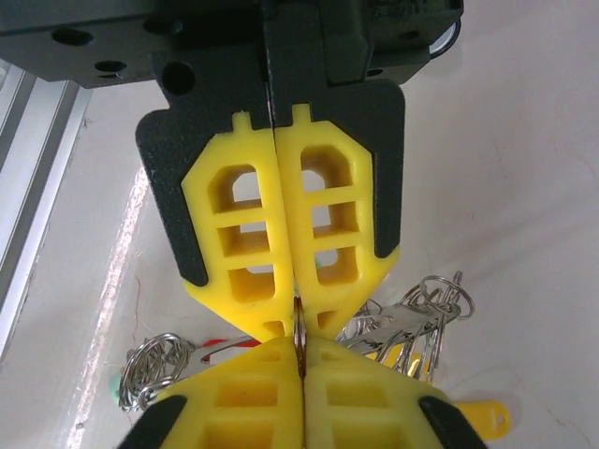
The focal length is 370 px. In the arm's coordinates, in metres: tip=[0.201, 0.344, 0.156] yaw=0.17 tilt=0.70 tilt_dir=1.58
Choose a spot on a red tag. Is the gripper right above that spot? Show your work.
Red tag: pixel (213, 342)
Going straight down, the gripper lands at: (272, 326)
Gap right in the image ≈ -0.035 m
Gap up in the image ≈ -0.009 m
Image right, in the arm's axes = (cos(yaw), sin(yaw)) = (cos(0.17), sin(0.17)) = (0.986, 0.169)
Image up, in the arm's axes = (-sin(yaw), cos(yaw)) = (-0.169, 0.986)
Move = gap right · image right + gap up · image up = -0.035 · (0.986, 0.169) + (-0.009) · (-0.169, 0.986) = (-0.033, -0.015) m
Target = tip + move = (0.201, 0.344) + (-0.033, -0.015) = (0.168, 0.329) m
Length of the move = √((-0.033)² + (-0.015)²) = 0.036 m
Lined up (within 0.02 m)? 0.036 ≥ 0.02, so no
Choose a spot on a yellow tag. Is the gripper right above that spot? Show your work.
Yellow tag: pixel (477, 416)
Going straight down, the gripper lands at: (272, 326)
Gap right in the image ≈ 0.130 m
Gap up in the image ≈ -0.055 m
Image right, in the arm's axes = (cos(yaw), sin(yaw)) = (cos(0.17), sin(0.17)) = (0.986, 0.169)
Image up, in the arm's axes = (-sin(yaw), cos(yaw)) = (-0.169, 0.986)
Move = gap right · image right + gap up · image up = 0.130 · (0.986, 0.169) + (-0.055) · (-0.169, 0.986) = (0.137, -0.032) m
Target = tip + move = (0.201, 0.344) + (0.137, -0.032) = (0.338, 0.312) m
Length of the move = √(0.137² + (-0.032)²) = 0.141 m
Lined up (within 0.02 m)? 0.141 ≥ 0.02, so no
